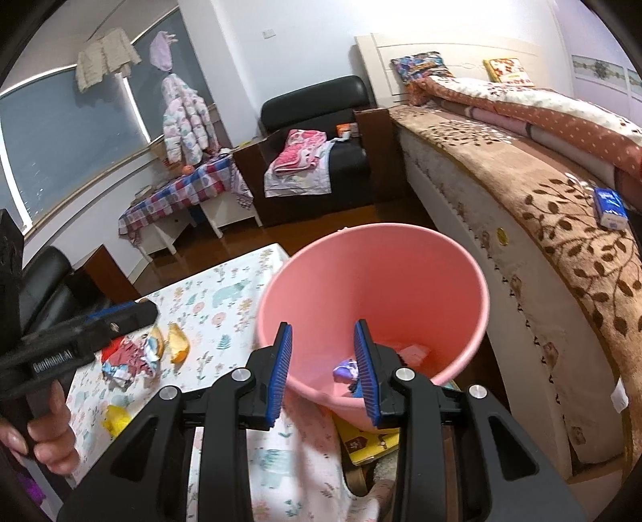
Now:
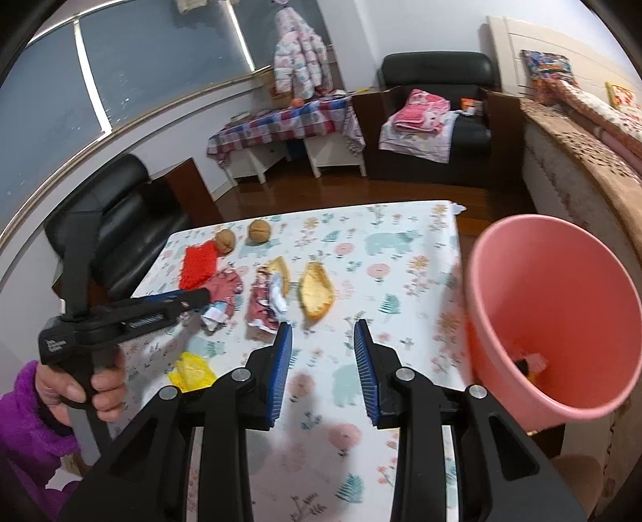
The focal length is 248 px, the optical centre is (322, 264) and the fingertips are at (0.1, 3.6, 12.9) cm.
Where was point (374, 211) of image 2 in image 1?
[218, 271]
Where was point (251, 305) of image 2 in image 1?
[136, 362]
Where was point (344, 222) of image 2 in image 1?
[199, 285]
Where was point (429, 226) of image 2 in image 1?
[256, 272]
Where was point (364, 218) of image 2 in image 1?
[212, 279]
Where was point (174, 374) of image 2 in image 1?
[106, 423]
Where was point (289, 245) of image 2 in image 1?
[165, 313]
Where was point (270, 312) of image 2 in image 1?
[148, 365]
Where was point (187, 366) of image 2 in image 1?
[113, 415]
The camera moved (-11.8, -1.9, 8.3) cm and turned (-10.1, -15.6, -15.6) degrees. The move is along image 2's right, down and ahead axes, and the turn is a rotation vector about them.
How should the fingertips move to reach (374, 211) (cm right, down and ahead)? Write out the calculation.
Same point in image 1: (218, 271)
Lens distortion: too large to triangulate
Depth by eye ~ 32.0 cm
Right of the camera ~ 6.9 cm
Down from the camera ~ -7.1 cm
Offset = (right, down, depth) - fingertips = (6.9, -7.1, 32.0) - (0.1, 3.6, 12.9) = (6.8, -10.7, 19.1) cm
Between the fingers? no
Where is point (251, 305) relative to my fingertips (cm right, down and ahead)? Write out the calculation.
Same point in image 1: (136, 362)
Lens distortion: too large to triangulate
Depth by eye ~ 22.4 cm
Right of the camera ~ -6.7 cm
Down from the camera ~ 3.8 cm
Offset = (right, down, depth) - fingertips = (-6.7, 3.8, 22.4) - (0.1, 3.6, 12.9) = (-6.8, 0.2, 9.5) cm
Between the fingers? no
